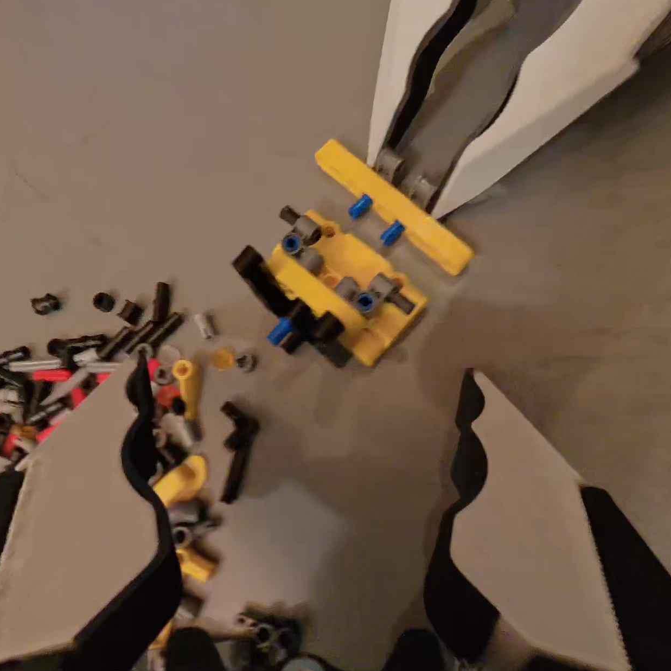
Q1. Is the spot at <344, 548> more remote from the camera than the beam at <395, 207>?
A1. No.

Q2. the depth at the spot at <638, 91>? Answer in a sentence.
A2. It's 179mm away.

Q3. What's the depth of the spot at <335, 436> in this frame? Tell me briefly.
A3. Estimated at 155mm.

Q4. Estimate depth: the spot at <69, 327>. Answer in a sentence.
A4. Its depth is about 179mm.

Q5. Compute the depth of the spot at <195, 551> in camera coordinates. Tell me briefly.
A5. Approximately 148mm.

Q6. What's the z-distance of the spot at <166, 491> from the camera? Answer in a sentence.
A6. Its depth is about 147mm.

